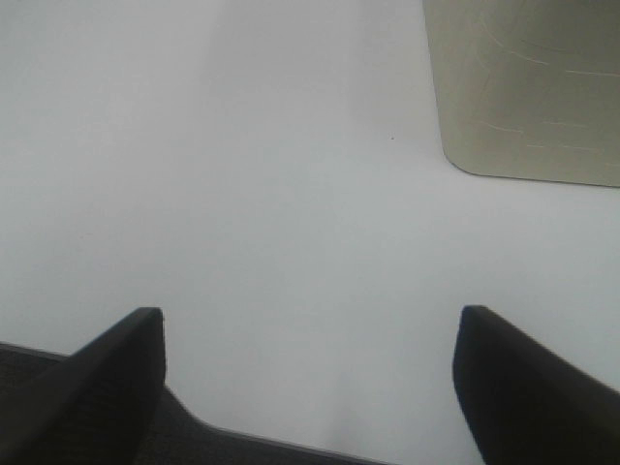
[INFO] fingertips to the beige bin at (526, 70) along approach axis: 23.4 centimeters
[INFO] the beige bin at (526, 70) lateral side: right
